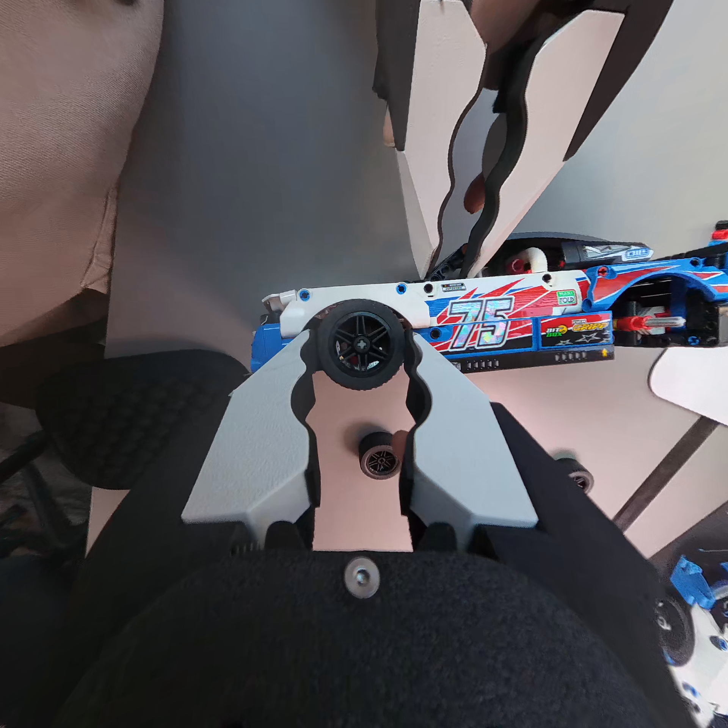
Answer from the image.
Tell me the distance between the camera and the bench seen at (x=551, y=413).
31.6 centimeters
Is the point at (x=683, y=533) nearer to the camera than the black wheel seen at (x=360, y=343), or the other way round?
The black wheel seen at (x=360, y=343)
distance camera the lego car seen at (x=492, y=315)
15.5 centimeters
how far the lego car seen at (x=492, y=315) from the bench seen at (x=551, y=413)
22.0 centimeters
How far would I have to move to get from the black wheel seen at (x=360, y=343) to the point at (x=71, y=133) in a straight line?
19.8 centimeters
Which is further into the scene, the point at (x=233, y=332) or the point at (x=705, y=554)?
The point at (x=705, y=554)
